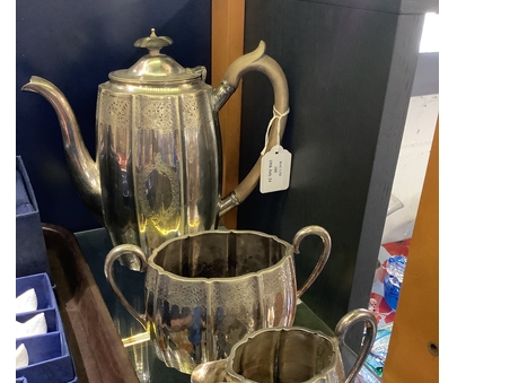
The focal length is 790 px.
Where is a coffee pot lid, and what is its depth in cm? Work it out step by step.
Pixel: (156, 64)
Edges: (111, 72), (203, 67)
Apparent size = √((203 - 111)² + (72 - 67)²) = 92 px
Physical size ≈ 8.8 cm
Distance = focal length · physical size / apparent size = 790 · 8.8 / 92 = 75.6 cm
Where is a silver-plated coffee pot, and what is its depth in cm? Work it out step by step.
Pixel: (160, 145)
Edges: (86, 203), (269, 57)
Apparent size = √((269 - 86)² + (203 - 57)²) = 234 px
Physical size ≈ 22.6 cm
Distance = focal length · physical size / apparent size = 790 · 22.6 / 234 = 76.3 cm
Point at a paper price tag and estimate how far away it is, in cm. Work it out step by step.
Pixel: (275, 170)
Edges: (269, 192), (280, 146)
Apparent size = √((280 - 269)² + (192 - 146)²) = 47 px
Physical size ≈ 4.9 cm
Distance = focal length · physical size / apparent size = 790 · 4.9 / 47 = 82.4 cm
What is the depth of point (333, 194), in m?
0.753
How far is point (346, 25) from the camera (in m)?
0.692
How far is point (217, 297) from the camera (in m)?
0.622
